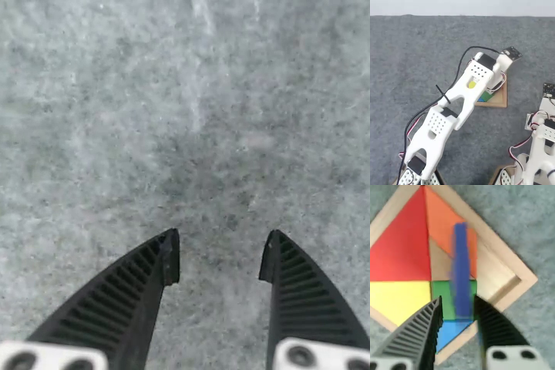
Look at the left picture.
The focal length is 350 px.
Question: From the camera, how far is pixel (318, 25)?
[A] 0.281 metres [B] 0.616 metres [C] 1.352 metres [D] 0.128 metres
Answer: D

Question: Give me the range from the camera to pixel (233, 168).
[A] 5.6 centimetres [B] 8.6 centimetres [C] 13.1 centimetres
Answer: C

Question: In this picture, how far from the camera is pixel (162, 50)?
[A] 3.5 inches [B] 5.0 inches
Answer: B

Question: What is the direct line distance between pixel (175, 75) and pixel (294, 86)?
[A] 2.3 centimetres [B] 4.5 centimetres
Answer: B

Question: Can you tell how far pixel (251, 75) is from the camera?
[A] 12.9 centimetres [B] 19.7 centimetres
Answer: A

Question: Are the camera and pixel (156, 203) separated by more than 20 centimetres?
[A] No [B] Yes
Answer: A

